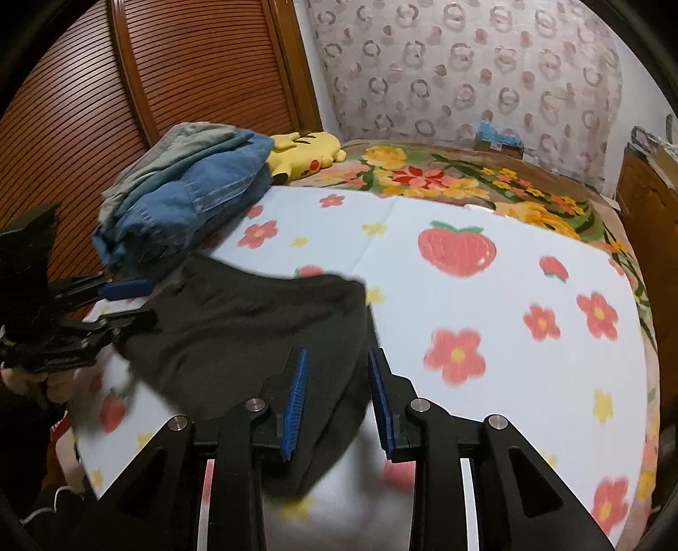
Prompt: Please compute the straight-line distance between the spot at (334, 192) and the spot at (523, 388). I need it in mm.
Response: 327 millimeters or so.

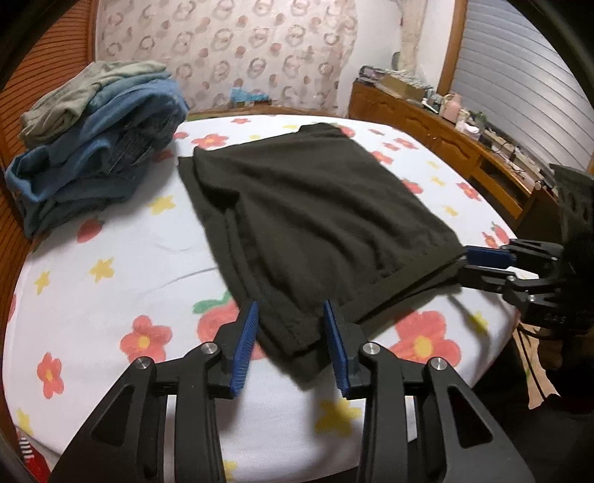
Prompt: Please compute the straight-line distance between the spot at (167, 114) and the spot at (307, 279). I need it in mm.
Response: 185 millimeters or so.

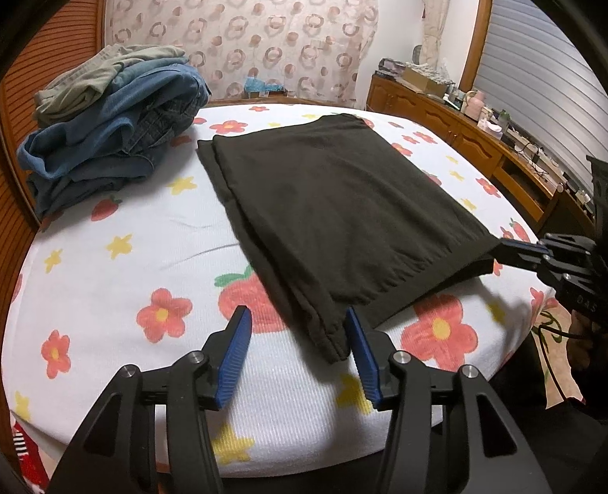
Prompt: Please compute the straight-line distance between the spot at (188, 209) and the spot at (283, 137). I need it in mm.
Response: 153 millimeters or so.

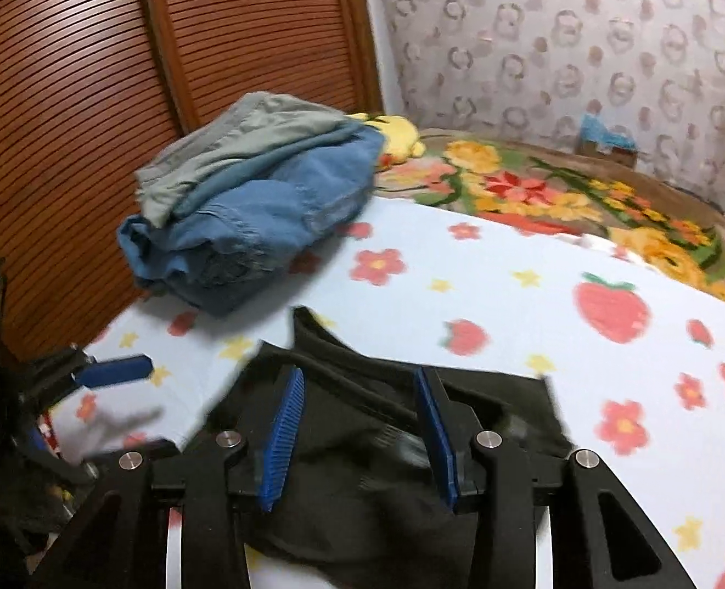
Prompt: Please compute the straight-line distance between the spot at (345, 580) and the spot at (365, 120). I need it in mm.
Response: 1215 millimeters or so.

